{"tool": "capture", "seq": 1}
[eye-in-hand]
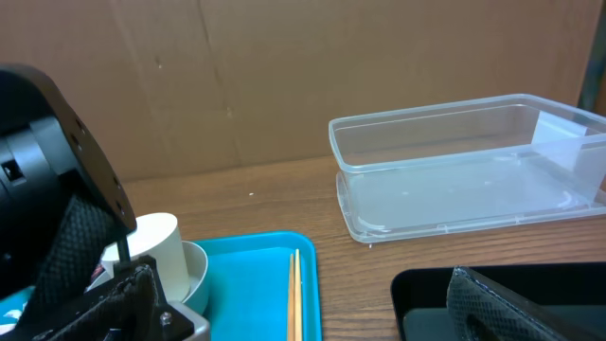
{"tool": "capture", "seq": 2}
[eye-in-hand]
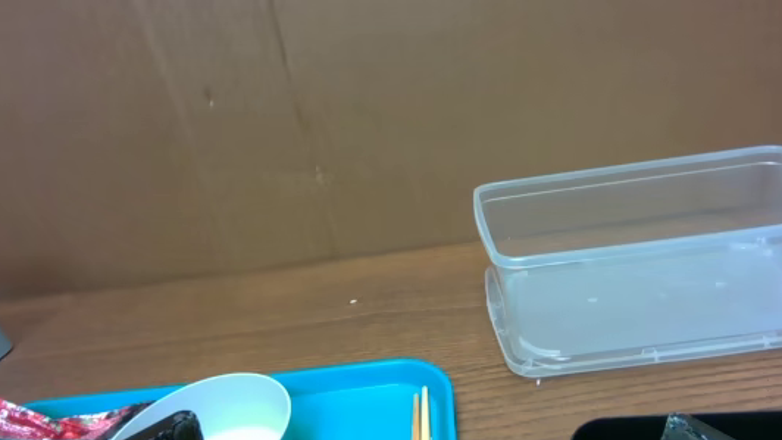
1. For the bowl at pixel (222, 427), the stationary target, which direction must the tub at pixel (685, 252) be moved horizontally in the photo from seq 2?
left
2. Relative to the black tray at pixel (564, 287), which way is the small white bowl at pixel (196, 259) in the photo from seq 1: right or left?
left
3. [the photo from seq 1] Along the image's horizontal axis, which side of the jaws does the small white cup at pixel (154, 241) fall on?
left
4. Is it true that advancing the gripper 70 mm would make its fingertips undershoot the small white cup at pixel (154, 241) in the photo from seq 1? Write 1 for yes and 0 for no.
1
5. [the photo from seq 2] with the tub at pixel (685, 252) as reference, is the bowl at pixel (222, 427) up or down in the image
down
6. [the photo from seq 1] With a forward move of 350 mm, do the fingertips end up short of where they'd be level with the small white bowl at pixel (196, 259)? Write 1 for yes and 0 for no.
0
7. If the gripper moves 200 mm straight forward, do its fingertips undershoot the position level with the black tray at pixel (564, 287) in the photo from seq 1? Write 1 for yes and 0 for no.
0
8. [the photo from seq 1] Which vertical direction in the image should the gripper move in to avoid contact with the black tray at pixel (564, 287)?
up
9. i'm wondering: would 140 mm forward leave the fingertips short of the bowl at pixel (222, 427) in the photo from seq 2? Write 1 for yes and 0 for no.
1
